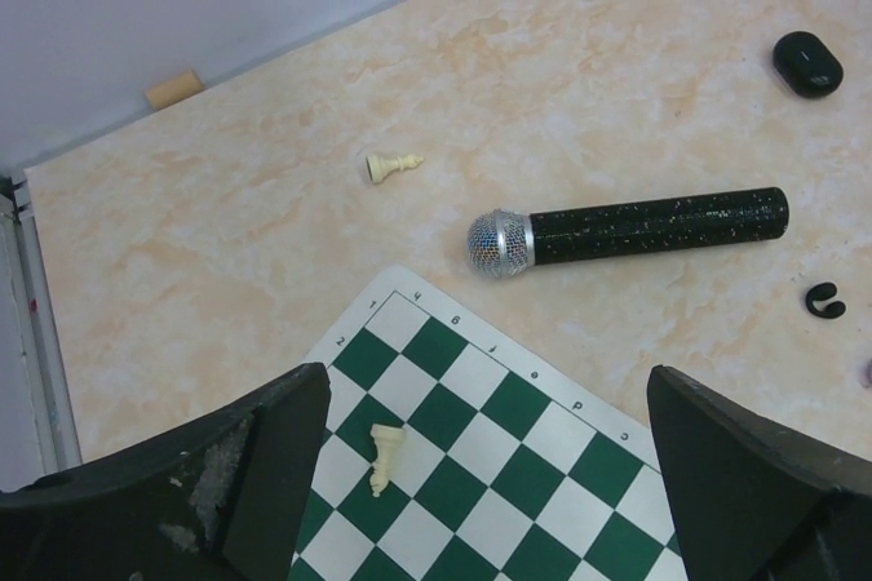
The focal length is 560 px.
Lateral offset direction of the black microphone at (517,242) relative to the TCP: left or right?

The answer is right.

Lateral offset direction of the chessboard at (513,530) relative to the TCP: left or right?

The answer is right.

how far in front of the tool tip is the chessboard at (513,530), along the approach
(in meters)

Approx. 0.043 m.

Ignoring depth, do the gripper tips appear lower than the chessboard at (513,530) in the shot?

No.

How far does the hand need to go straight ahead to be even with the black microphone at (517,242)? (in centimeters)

About 21.0 cm along the axis.

